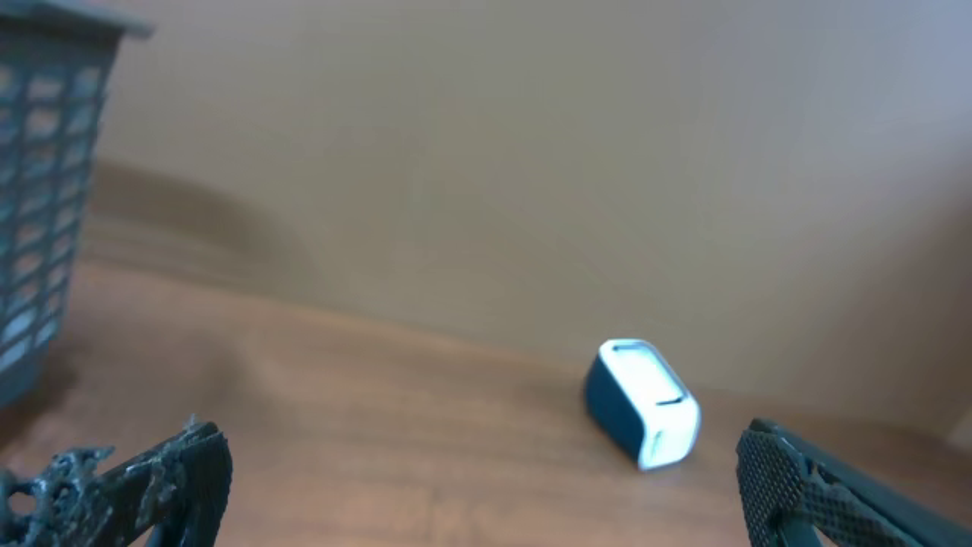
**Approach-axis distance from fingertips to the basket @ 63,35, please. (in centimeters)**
It's 21.4 cm.

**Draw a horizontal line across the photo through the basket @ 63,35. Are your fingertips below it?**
Yes.

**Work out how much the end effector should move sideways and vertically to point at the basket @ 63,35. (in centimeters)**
Move 22.2 cm left and 7.2 cm up to align with the basket @ 63,35.

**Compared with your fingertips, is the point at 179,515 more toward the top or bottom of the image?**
The point at 179,515 is closer to the bottom edge than the fingertips.

